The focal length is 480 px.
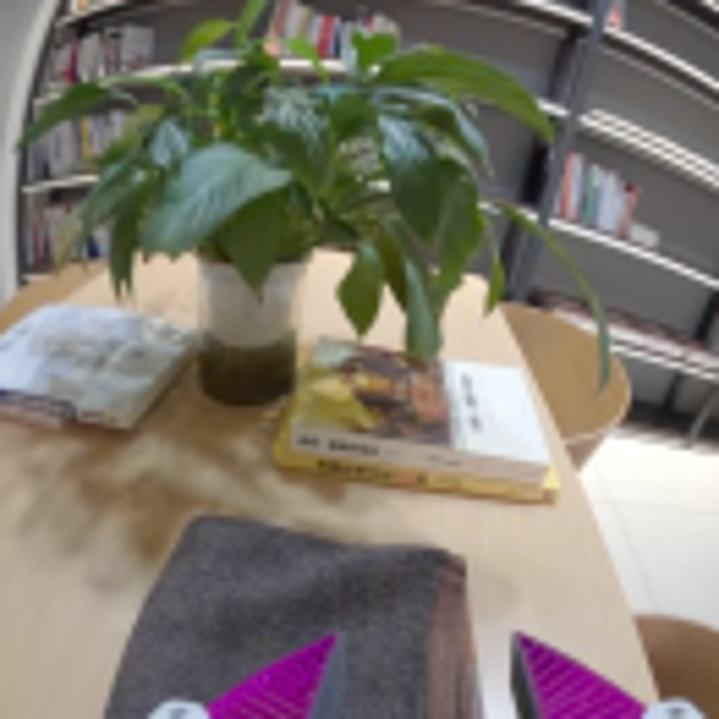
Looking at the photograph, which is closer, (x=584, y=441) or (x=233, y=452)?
(x=233, y=452)

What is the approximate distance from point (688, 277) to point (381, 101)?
2.246 meters

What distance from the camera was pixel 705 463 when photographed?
181.0 centimetres

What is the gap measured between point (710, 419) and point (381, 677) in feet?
8.930

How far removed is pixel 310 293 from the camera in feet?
2.378

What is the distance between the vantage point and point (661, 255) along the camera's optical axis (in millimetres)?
1627

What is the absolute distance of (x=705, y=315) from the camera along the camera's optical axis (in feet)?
6.348

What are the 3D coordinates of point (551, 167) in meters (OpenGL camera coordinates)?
(0.647, 0.718, -1.527)

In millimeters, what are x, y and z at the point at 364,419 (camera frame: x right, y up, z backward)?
(4, -46, -369)

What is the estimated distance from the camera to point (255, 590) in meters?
0.221

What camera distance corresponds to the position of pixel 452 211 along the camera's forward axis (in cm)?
23.0

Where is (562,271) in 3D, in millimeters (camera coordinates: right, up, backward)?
(865, 415, -1955)

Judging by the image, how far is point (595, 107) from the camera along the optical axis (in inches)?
61.32

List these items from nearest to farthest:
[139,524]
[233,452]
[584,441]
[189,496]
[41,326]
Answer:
[139,524] → [189,496] → [233,452] → [41,326] → [584,441]

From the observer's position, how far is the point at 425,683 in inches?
7.52

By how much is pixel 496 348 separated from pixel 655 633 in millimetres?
420

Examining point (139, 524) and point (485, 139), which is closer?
point (139, 524)

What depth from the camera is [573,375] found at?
78.4cm

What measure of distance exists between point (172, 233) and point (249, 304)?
0.601ft

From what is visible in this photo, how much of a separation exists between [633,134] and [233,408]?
1.696 m

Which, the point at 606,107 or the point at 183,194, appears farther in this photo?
the point at 606,107

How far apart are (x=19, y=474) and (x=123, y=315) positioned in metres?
0.232

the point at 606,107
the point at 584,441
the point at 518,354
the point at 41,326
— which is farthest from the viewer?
the point at 606,107
